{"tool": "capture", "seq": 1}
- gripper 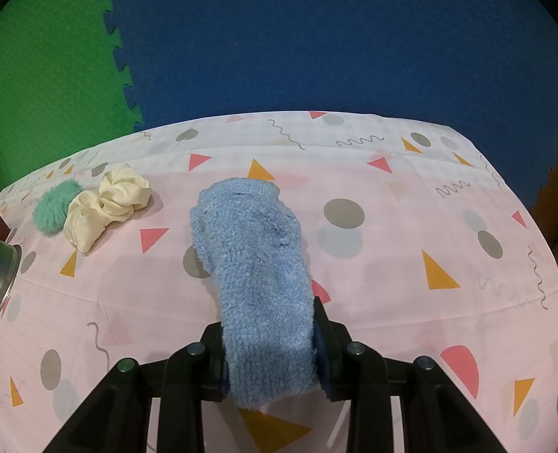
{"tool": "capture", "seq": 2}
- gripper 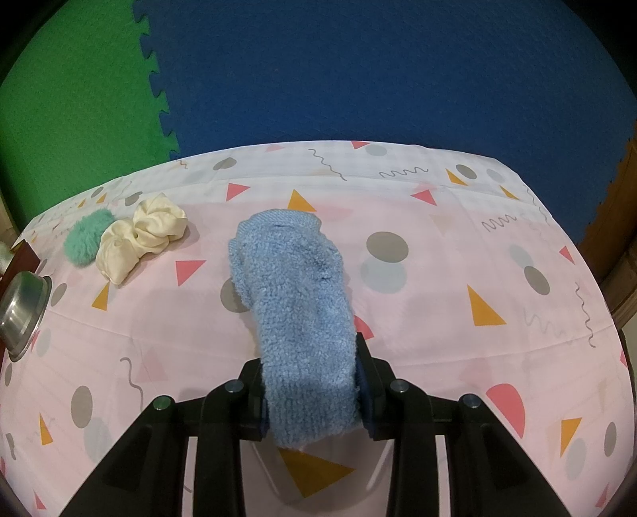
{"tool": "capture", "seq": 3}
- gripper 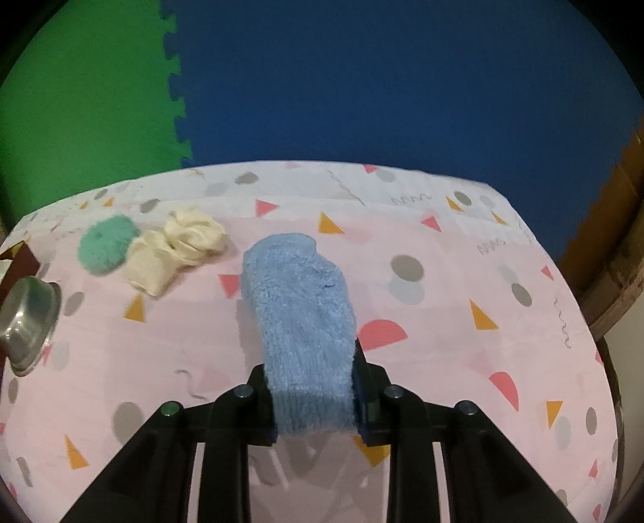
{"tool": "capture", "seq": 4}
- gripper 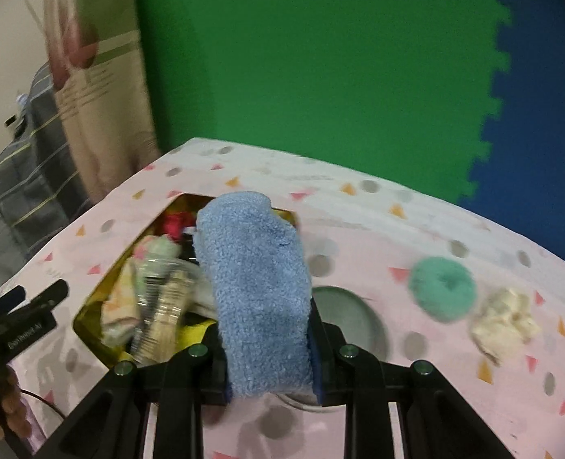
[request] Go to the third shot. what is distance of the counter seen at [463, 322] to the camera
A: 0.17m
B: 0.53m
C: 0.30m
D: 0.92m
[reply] A
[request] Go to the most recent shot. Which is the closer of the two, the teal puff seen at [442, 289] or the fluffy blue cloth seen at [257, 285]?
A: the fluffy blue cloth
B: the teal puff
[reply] A
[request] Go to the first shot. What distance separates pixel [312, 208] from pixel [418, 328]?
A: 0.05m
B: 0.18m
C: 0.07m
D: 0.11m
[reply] D
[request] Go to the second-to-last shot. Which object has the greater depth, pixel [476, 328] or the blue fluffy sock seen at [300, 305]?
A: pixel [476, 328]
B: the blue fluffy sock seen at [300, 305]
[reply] A
